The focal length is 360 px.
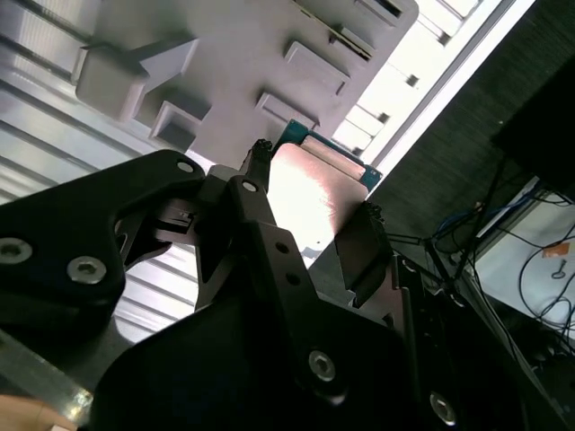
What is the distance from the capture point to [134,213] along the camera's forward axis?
0.085m

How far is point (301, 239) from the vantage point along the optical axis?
0.157m

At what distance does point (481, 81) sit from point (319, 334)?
4.083ft

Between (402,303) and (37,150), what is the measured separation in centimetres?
39.3

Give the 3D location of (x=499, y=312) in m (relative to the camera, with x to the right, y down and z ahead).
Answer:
(0.921, 0.427, 1.520)

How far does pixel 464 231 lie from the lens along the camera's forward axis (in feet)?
4.256

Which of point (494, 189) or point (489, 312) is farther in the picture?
point (494, 189)

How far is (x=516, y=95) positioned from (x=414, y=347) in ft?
4.240

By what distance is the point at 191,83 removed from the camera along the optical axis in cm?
31.1

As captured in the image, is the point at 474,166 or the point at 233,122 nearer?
the point at 233,122

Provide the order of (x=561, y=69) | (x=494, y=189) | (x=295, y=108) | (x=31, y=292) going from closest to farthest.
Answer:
(x=31, y=292) < (x=295, y=108) < (x=561, y=69) < (x=494, y=189)

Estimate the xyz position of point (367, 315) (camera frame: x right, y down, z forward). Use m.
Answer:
(0.021, 0.026, 0.090)

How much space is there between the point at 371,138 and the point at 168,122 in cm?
18.9

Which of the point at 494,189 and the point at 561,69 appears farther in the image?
the point at 494,189

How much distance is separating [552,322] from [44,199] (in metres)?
1.863

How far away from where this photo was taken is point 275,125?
0.329 meters

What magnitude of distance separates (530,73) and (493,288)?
0.778m

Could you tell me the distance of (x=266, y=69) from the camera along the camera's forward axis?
30.4 centimetres

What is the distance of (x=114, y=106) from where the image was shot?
0.184 m

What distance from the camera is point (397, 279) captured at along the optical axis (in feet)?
0.346

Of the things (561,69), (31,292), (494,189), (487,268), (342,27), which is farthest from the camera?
(487,268)

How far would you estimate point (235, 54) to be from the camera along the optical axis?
298 millimetres

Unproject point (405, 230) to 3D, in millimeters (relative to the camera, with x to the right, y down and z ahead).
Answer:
(465, 64, 1384)
